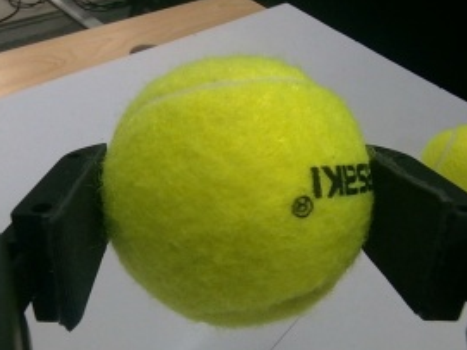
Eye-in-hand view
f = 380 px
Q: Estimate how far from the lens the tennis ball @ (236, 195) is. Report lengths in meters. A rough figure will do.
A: 0.08m
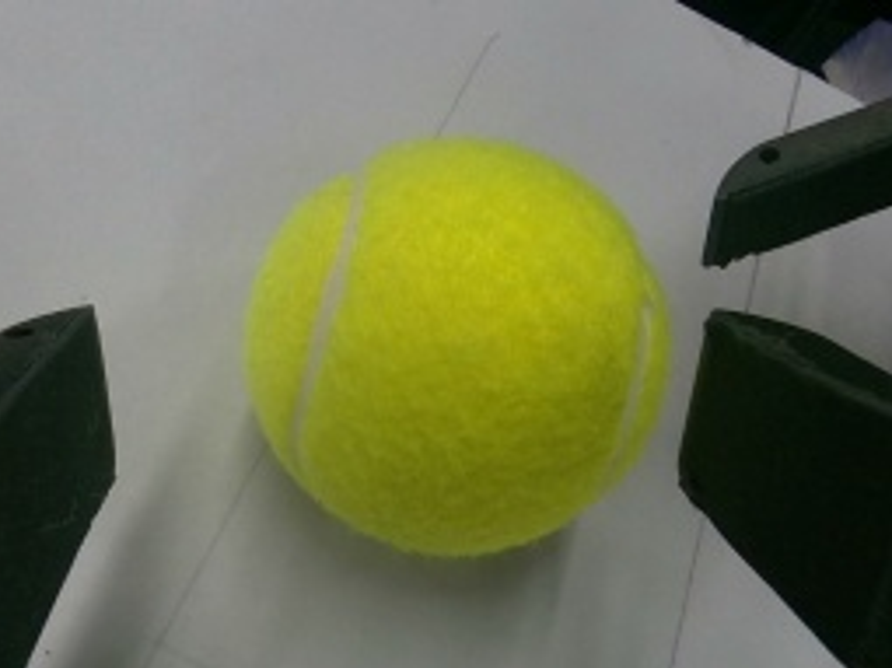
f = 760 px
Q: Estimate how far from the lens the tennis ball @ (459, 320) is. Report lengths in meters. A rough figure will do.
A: 0.10m
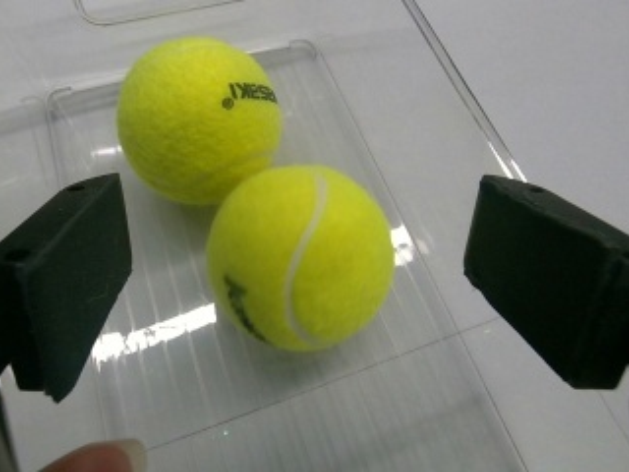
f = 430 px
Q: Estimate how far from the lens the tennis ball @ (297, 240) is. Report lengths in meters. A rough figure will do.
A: 0.13m
